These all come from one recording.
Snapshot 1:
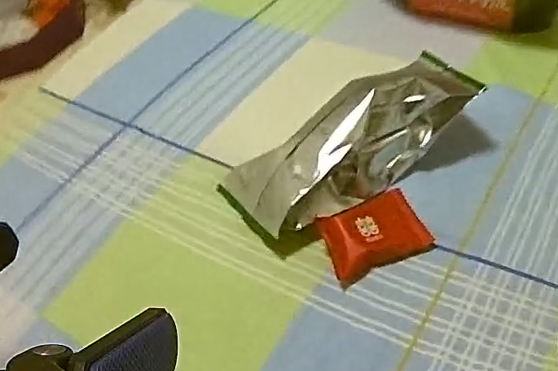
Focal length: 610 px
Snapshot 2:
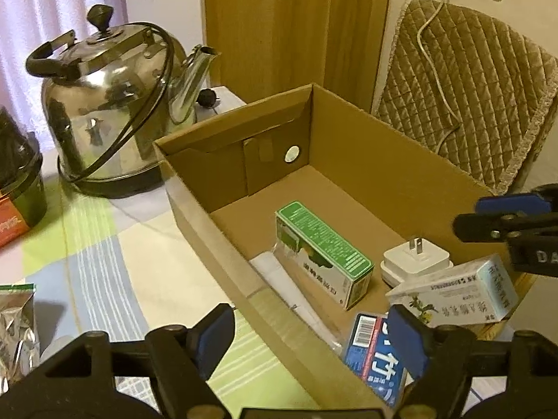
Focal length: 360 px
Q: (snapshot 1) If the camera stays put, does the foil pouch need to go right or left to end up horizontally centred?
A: left
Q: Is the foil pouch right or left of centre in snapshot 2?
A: left
